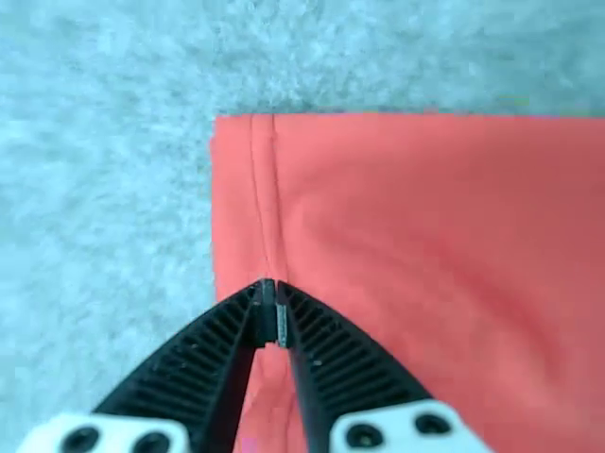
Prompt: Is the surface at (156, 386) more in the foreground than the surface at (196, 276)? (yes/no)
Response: Yes

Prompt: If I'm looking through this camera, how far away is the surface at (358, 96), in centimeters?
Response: 14.6 centimeters

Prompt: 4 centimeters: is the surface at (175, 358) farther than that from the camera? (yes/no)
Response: Yes

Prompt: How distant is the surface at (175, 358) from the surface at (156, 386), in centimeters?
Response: 0.9 centimeters

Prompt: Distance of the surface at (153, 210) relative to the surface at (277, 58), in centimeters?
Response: 7.2 centimeters

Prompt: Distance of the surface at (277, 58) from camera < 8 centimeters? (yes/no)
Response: No

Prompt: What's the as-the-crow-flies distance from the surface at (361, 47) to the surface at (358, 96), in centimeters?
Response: 1.5 centimeters

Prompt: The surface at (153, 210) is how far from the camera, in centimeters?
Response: 16.2 centimeters

